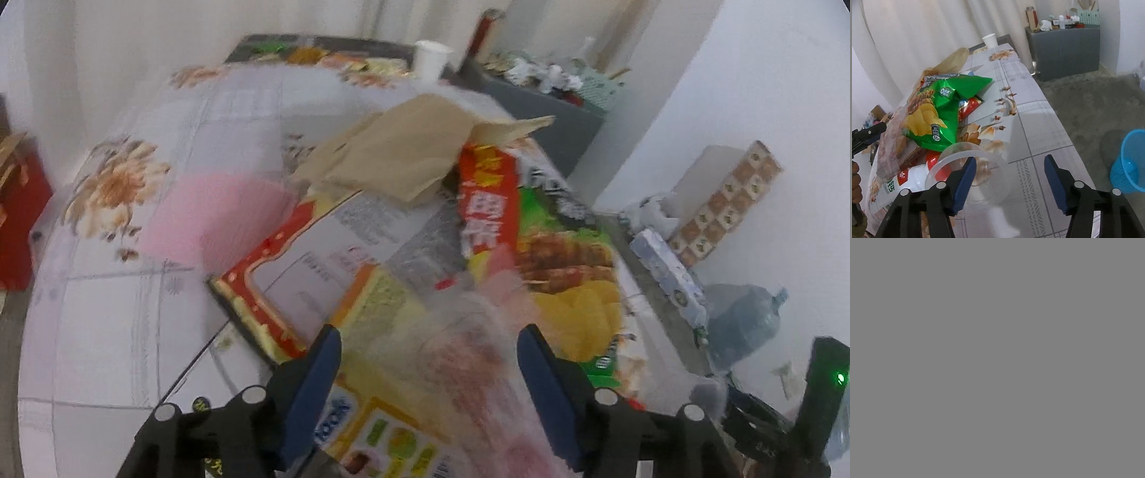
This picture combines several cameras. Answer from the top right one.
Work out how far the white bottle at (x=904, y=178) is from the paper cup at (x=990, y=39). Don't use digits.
seventy centimetres

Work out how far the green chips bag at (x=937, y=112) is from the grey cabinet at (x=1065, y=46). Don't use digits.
ninety-eight centimetres

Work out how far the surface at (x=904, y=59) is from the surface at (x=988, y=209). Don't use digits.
one hundred twenty-three centimetres

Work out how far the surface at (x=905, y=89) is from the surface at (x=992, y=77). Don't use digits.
one hundred ten centimetres

